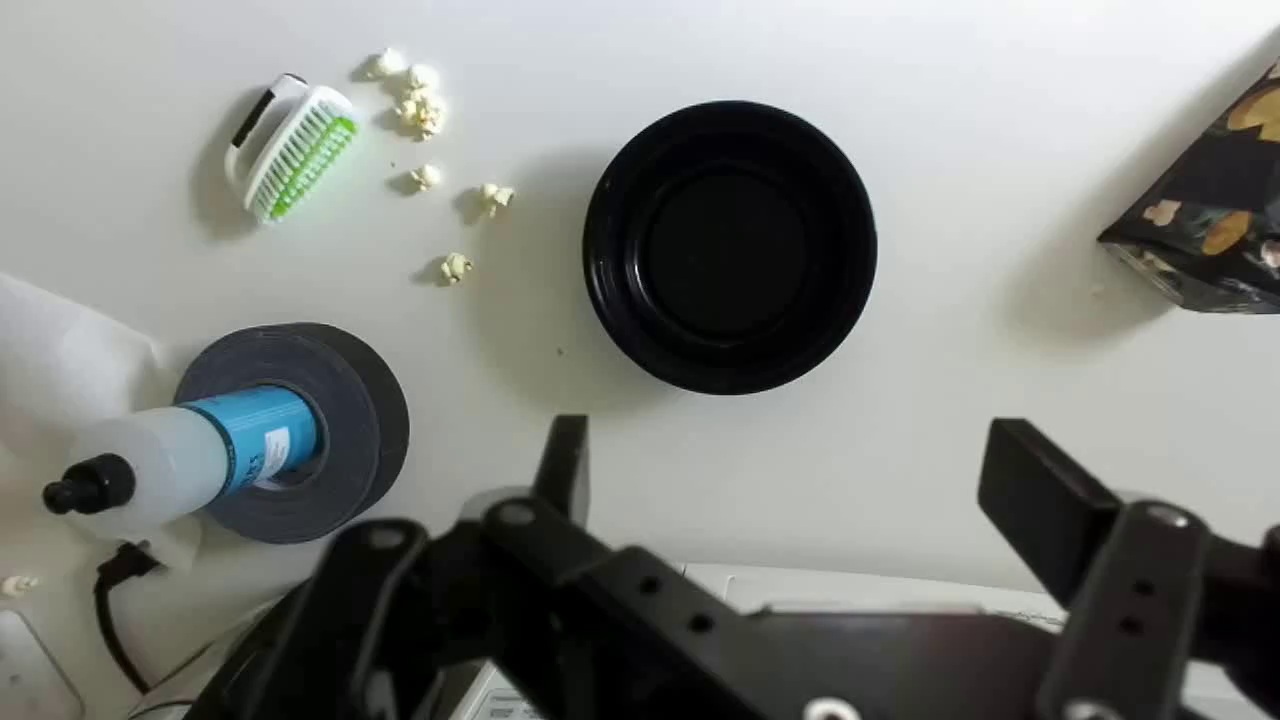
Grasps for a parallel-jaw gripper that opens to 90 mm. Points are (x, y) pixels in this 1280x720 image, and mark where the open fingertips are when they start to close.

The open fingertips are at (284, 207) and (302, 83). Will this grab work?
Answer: No

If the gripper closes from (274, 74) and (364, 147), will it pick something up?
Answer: Yes

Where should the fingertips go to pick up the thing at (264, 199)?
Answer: [[246, 105], [340, 187]]

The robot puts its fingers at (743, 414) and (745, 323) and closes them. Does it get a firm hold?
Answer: Yes

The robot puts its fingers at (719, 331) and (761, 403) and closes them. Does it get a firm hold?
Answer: Yes

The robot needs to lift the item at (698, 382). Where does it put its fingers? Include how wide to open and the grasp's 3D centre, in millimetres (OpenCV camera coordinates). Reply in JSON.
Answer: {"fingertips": [[568, 295], [668, 296]], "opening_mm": 69, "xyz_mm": [-18, -45, 494]}

